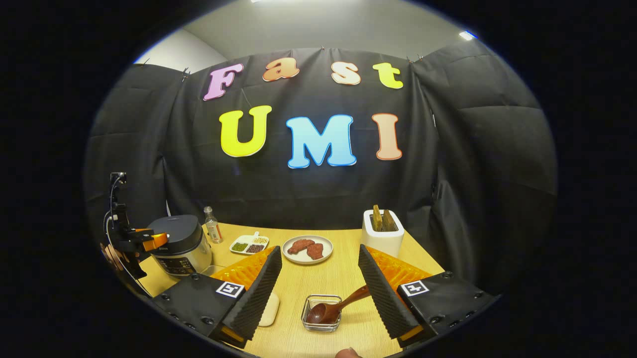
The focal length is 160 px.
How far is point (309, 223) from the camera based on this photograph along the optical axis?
91.1 cm

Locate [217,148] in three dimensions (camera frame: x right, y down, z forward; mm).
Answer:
(-630, -227, 821)

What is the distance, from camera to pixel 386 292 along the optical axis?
6.3cm

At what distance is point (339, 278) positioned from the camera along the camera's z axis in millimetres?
393

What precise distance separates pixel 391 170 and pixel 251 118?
92.4 centimetres

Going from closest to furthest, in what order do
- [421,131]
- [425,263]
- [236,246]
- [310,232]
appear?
[425,263] < [236,246] < [310,232] < [421,131]

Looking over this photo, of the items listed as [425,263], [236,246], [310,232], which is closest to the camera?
[425,263]

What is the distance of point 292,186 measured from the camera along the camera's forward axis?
2.895ft

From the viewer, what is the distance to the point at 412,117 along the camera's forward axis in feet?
2.901

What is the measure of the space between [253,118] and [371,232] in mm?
904

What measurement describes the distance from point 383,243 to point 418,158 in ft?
2.510

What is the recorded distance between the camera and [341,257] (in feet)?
1.678

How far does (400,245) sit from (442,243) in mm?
606

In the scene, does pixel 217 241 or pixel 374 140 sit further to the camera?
pixel 374 140

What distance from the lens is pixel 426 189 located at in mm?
882

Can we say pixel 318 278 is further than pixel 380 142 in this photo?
No

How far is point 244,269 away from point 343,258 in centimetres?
50.1

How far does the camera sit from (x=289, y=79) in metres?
0.817

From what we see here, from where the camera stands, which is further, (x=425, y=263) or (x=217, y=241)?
(x=217, y=241)

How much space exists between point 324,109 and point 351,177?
48.6cm

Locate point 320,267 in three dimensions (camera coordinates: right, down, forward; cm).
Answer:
(0.3, 32.3, 45.6)

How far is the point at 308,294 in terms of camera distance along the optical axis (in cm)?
32.7

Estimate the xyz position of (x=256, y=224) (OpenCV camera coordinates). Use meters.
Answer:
(-0.390, 0.301, 0.898)
